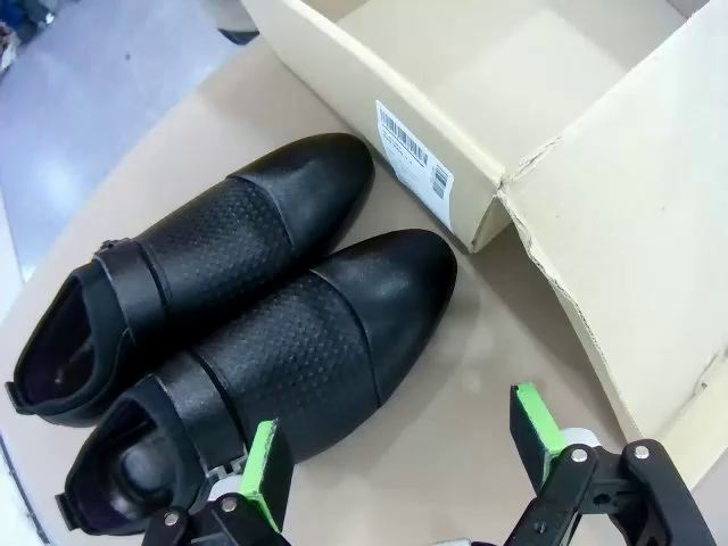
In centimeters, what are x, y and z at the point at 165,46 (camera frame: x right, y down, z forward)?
(-90.0, -104.6, 148.6)

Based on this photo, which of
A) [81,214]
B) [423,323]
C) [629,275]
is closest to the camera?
[629,275]

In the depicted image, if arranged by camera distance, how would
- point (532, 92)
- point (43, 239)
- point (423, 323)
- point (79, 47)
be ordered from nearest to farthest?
point (423, 323)
point (532, 92)
point (43, 239)
point (79, 47)

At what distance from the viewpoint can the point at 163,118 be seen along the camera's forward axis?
312mm

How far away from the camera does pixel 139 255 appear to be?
202mm

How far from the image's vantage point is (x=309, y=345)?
207mm

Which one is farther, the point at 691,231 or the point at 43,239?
the point at 43,239

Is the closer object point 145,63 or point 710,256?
point 710,256

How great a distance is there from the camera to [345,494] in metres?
0.247

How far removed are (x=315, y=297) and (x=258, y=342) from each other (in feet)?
0.126

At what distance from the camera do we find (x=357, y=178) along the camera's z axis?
0.244 m

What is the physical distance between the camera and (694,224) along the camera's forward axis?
0.160m

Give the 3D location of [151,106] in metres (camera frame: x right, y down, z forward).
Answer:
(-0.883, -0.713, 1.435)

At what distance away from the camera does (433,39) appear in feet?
0.920

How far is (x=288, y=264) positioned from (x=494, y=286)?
126mm

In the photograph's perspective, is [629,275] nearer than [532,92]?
Yes

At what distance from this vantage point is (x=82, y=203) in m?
1.444

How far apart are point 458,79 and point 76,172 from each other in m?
1.852

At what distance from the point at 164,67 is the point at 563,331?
6.015 ft

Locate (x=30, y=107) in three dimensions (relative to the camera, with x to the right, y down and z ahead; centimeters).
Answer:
(-195.8, -100.4, 166.6)

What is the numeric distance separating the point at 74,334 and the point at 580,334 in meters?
0.255

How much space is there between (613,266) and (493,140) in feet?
0.471

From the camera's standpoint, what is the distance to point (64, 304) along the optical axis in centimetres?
19.6
